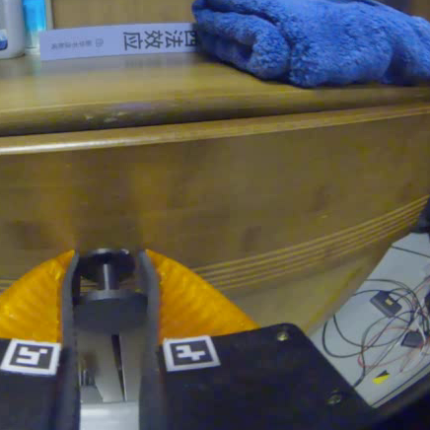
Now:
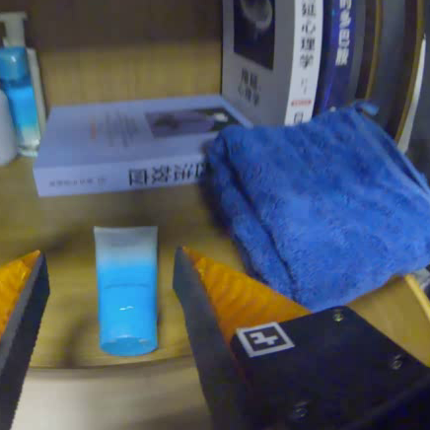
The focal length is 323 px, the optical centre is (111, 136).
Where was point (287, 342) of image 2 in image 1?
on the gripper
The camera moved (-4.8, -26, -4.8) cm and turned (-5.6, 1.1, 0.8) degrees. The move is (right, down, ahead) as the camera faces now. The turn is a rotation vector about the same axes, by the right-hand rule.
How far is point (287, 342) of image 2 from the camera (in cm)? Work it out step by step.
In image 1: it moves with the camera, so can't triangulate
Estimated depth ~ 5.6 cm
